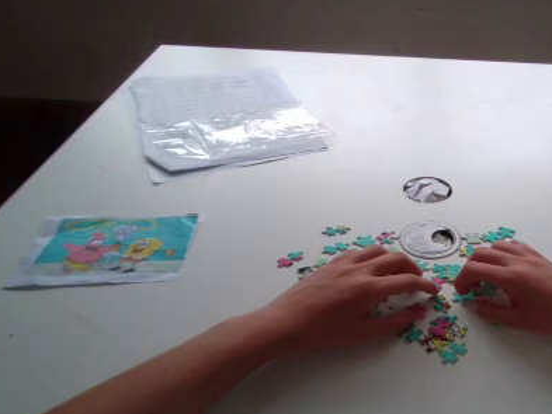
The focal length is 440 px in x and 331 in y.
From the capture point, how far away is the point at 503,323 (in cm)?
33.4

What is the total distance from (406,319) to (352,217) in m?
0.180

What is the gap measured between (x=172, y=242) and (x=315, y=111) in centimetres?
33.4

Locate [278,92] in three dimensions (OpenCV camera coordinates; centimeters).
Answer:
(1.4, -23.6, 75.3)

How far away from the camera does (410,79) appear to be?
2.489 ft

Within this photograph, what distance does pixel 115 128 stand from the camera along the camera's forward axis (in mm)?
725

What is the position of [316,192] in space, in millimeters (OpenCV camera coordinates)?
(52, -23, 551)

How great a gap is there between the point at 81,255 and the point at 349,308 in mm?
308

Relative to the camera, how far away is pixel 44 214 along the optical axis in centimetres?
60.3

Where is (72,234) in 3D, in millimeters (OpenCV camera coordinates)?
(-195, 42, 573)

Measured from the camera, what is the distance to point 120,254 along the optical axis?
53.3cm

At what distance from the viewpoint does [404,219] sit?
485 mm

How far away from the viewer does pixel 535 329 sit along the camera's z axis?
310mm

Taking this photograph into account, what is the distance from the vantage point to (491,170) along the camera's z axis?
52.2 centimetres

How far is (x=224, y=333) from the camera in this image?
355mm
